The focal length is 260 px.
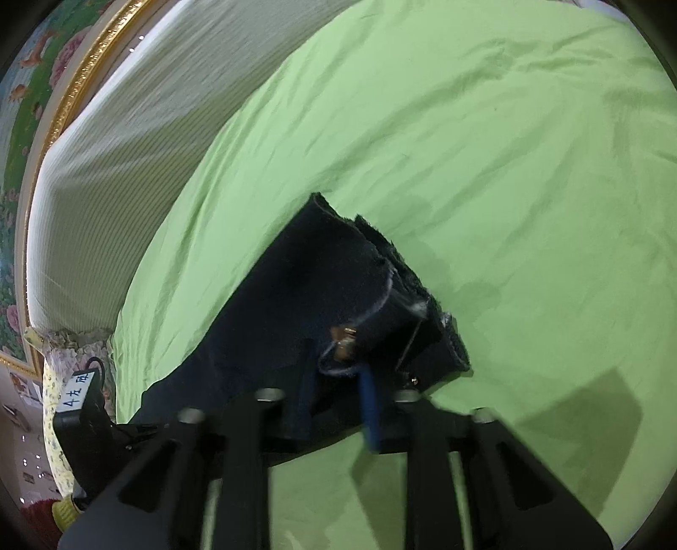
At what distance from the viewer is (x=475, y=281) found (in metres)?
0.11

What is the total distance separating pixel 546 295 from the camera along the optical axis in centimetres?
9.0

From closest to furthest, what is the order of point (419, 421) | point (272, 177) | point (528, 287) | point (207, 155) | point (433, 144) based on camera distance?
1. point (419, 421)
2. point (528, 287)
3. point (433, 144)
4. point (272, 177)
5. point (207, 155)

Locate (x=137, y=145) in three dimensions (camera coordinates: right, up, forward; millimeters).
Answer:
(-339, 232, 299)

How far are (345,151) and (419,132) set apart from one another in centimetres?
6.5

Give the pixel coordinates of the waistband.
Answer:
(368, 296)

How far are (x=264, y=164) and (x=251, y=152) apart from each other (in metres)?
0.05

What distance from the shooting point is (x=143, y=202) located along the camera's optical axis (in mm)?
377

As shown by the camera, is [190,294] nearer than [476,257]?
No

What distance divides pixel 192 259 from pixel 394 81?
31.9 centimetres

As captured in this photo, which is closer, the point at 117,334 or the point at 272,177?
the point at 272,177

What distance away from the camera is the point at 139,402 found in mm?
329

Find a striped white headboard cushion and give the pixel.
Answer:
[140,127]

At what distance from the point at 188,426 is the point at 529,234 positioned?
0.16 meters

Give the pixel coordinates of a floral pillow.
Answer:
[64,368]

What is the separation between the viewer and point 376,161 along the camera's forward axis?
0.565ft

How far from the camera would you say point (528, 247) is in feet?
0.33

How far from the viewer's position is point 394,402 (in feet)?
0.25

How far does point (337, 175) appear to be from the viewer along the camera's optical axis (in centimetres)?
19.3

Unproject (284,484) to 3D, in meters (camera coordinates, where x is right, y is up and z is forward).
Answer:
(-0.040, -0.152, 0.150)
